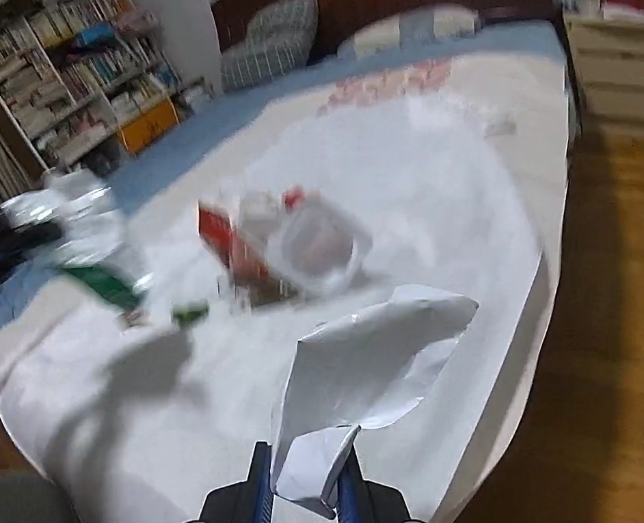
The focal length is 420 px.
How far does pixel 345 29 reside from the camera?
191.1cm

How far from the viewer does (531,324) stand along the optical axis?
287mm

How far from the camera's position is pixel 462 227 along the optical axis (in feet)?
1.216

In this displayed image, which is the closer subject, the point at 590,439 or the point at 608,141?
the point at 590,439

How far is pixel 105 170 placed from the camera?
219.0cm

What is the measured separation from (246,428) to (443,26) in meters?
1.686

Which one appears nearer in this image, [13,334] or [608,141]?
[13,334]

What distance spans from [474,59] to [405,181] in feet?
2.180

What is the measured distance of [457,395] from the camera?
0.244 metres

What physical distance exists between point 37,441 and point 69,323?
26.9cm

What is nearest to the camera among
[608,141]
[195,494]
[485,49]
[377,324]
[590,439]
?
[377,324]

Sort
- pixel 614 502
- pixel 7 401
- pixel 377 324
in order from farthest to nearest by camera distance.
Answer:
1. pixel 614 502
2. pixel 7 401
3. pixel 377 324

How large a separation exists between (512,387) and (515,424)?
2.5 cm

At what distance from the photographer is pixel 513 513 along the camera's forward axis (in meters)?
0.560

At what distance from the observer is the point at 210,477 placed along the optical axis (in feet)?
0.720

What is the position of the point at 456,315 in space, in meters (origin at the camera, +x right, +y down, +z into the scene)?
(0.041, 0.015, 0.124)

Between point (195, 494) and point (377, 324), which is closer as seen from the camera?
point (377, 324)

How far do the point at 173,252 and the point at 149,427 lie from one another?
38.9 cm

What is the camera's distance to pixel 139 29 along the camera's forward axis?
2.453 metres

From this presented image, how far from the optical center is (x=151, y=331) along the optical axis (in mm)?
410

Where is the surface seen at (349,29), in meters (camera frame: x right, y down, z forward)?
(0.149, -1.190, 1.897)

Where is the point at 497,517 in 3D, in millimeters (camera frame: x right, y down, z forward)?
(305, 410, 564)

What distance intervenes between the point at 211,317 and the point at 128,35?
2958mm
